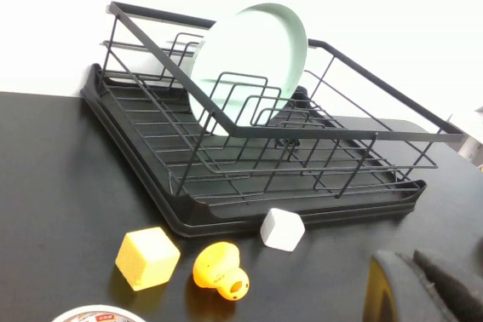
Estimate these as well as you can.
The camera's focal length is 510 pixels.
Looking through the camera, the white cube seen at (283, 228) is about 55cm away.
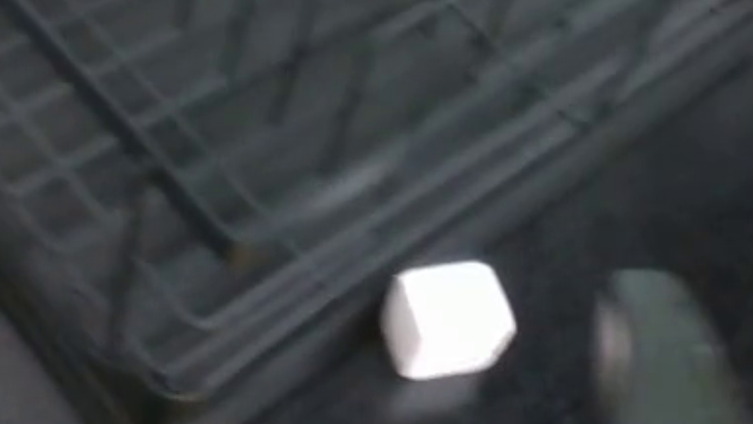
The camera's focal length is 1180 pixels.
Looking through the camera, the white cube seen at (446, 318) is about 43cm away.
